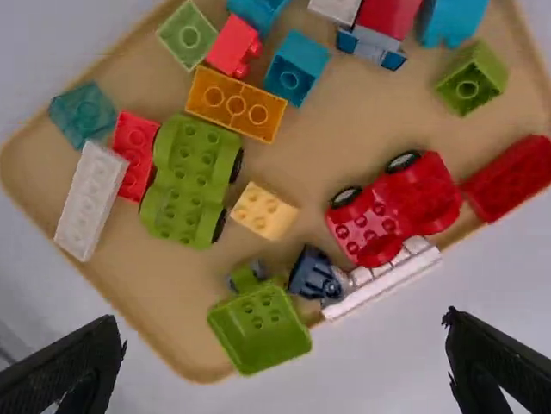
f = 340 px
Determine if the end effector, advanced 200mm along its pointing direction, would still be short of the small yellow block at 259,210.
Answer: No.
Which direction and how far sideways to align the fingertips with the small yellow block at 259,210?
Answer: Estimate: 18mm to the left.
